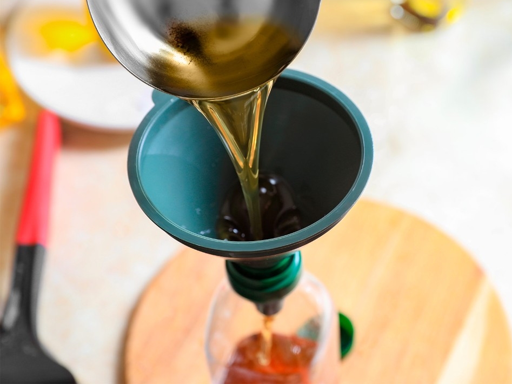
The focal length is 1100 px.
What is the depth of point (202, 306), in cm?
61.6
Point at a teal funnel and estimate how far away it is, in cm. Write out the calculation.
Pixel: (287, 151)
Opposite edges: (131, 185), (370, 145)
Size in pixels = √((370 − 131)² + (185 − 145)²) = 242 px
True size ≈ 10.7 cm
Distance from the camera = focal length × true size ÷ size in pixels = 1100 × 10.7 ÷ 242 = 48.6 cm
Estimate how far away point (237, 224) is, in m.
0.504
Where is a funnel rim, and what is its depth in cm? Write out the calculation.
Pixel: (277, 241)
Opposite edges: (146, 214), (372, 146)
Size in pixels = √((372 − 146)² + (214 − 146)²) = 236 px
True size ≈ 9.6 cm
Distance from the camera = focal length × true size ÷ size in pixels = 1100 × 9.6 ÷ 236 = 44.7 cm
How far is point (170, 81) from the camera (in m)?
0.436
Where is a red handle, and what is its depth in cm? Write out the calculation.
Pixel: (39, 181)
Opposite edges: (30, 244), (49, 111)
Size in pixels = √((49 − 30)² + (244 − 111)²) = 134 px
True size ≈ 8.0 cm
Distance from the camera = focal length × true size ÷ size in pixels = 1100 × 8.0 ÷ 134 = 65.7 cm
